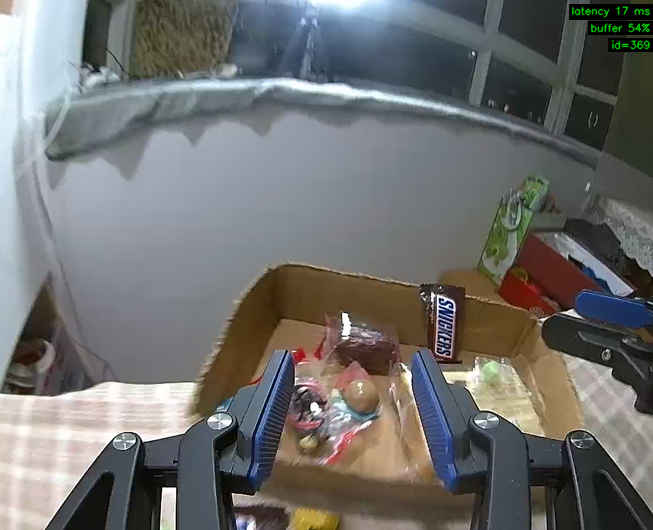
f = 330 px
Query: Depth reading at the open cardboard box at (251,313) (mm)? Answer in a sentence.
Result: The estimated depth of the open cardboard box at (251,313) from the camera is 257 mm.
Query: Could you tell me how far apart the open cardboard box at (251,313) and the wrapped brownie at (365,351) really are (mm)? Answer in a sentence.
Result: The wrapped brownie at (365,351) lies at a distance from the open cardboard box at (251,313) of about 96 mm.
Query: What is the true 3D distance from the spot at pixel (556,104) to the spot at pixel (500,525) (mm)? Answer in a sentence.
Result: The segment joining the spot at pixel (556,104) and the spot at pixel (500,525) has a length of 2287 mm.
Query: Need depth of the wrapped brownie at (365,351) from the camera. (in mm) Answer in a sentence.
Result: The camera's distance to the wrapped brownie at (365,351) comes out to 260 mm.
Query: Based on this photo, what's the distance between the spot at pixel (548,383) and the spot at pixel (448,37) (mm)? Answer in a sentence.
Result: Going straight from the spot at pixel (548,383) to the spot at pixel (448,37) covers 1552 mm.
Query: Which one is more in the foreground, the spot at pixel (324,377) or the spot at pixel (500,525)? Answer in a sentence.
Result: Between the spot at pixel (324,377) and the spot at pixel (500,525), the lens is nearest to the spot at pixel (500,525).
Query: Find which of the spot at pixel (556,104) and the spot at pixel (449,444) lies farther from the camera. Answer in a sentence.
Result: Looking at the spot at pixel (556,104) and the spot at pixel (449,444), the one further back is the spot at pixel (556,104).
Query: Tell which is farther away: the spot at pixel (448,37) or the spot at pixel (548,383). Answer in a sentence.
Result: Out of the spot at pixel (448,37) and the spot at pixel (548,383), the one further from the camera is the spot at pixel (448,37).
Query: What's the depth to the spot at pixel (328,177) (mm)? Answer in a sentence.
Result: Measured from the camera, the spot at pixel (328,177) is 626 mm away.
